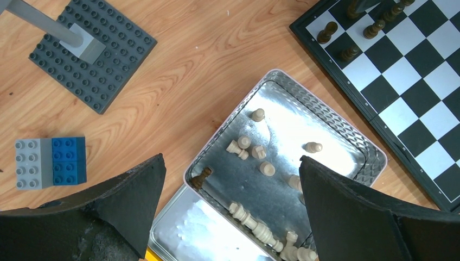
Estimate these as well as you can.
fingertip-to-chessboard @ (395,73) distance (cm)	27
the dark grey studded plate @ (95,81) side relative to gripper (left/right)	left
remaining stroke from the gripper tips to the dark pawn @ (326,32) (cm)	18
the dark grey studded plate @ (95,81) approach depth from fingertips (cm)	17
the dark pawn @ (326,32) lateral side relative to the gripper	right
